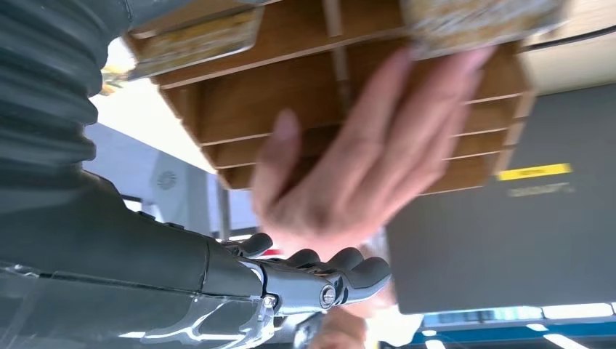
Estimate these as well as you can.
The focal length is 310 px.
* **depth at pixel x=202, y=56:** 123 millimeters.
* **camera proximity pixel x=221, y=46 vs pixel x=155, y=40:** Pixel x=221, y=46.
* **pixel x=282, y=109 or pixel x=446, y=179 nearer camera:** Pixel x=282, y=109.
